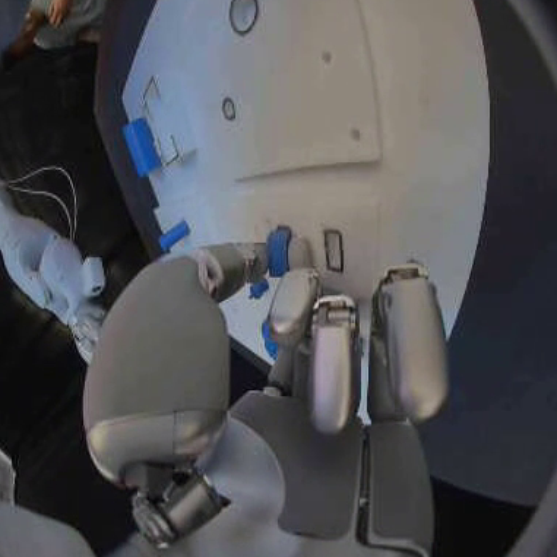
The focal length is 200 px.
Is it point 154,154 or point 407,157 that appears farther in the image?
point 154,154

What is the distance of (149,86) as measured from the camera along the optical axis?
12.9 cm

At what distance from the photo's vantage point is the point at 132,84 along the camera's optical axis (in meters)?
0.169

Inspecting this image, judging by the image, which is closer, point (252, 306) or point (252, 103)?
point (252, 103)

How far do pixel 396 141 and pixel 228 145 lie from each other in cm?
11.2

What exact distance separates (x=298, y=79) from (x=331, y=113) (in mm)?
22

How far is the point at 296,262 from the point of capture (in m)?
0.129

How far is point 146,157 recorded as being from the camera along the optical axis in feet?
0.641

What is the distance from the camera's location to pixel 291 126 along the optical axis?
0.097 m

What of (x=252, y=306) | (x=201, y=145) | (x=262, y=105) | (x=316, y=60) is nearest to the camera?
(x=316, y=60)

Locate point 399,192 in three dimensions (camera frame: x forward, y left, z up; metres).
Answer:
(0.087, -0.062, 0.035)

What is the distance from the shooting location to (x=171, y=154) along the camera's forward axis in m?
0.157

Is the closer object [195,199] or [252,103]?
[252,103]

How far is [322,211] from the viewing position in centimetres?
11.5

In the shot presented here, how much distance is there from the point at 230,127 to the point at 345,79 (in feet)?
0.277

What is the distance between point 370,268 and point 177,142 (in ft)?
0.583

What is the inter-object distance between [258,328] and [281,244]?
16.7 cm

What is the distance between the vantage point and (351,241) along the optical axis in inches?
4.44

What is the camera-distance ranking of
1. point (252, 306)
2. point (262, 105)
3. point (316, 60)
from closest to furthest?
point (316, 60), point (262, 105), point (252, 306)

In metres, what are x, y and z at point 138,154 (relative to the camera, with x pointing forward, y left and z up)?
(0.189, 0.171, 0.126)

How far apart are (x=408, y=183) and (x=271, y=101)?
8.1 cm

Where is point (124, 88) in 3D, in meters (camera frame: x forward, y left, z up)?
(0.184, 0.221, 0.231)

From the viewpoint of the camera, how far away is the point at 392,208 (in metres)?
0.093
